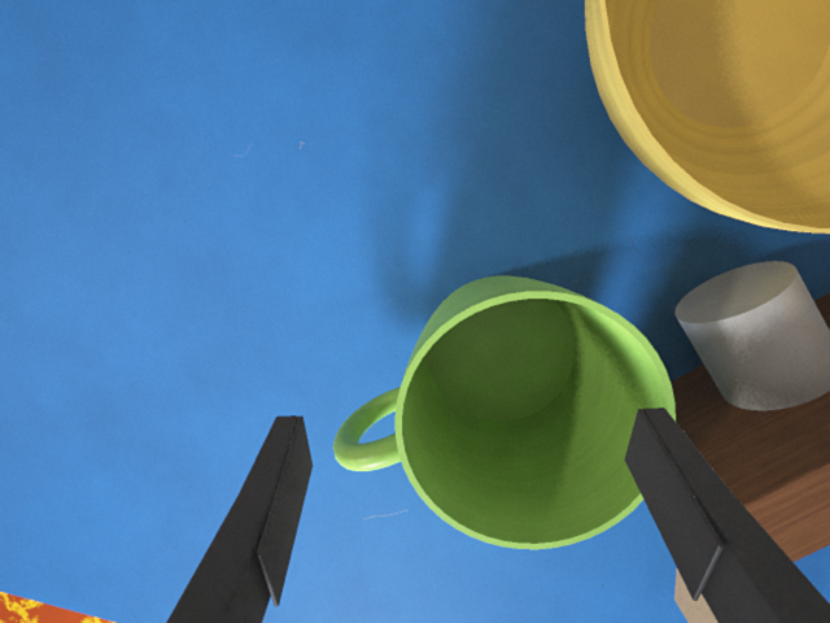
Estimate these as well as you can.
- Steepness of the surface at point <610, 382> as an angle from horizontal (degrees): 85°
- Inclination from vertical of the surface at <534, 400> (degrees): 90°
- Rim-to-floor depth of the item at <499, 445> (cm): 8.3 centimetres
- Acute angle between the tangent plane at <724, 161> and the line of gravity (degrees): 48°
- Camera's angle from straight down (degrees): 12°
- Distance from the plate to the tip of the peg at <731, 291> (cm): 4.2 centimetres
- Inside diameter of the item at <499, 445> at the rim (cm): 8.4 centimetres
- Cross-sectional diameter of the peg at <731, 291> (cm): 4.3 centimetres
